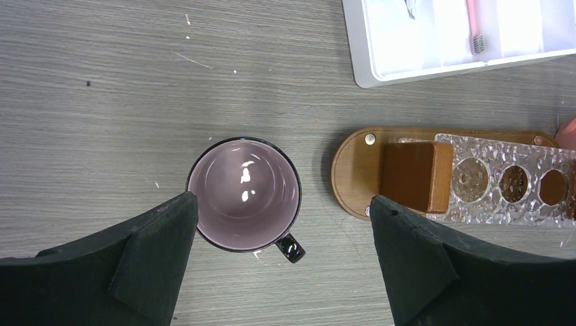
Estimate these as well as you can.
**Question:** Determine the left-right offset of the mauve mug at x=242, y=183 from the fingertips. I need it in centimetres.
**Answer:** 4.1 cm left.

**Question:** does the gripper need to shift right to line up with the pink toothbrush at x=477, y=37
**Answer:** Yes

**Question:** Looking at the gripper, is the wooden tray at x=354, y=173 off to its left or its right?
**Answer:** Right.

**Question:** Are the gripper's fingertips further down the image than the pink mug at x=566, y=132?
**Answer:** Yes.

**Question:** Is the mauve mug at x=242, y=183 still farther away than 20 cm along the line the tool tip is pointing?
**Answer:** No

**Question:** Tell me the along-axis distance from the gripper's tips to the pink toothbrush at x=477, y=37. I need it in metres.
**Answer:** 0.262 m.

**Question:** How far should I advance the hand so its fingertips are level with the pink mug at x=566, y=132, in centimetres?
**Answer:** 18.7 cm or so.

